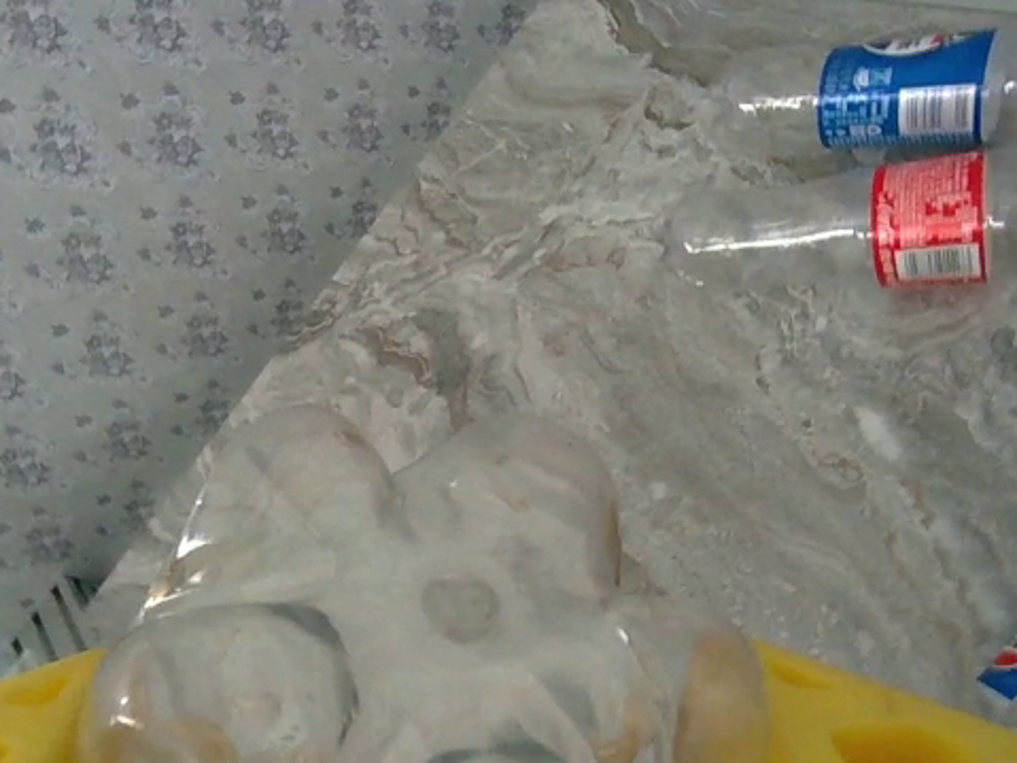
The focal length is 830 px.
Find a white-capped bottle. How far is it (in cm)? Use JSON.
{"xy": [1001, 86], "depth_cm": 40.6}
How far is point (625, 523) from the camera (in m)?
0.468
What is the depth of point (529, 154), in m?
0.644
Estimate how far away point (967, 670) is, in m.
0.351
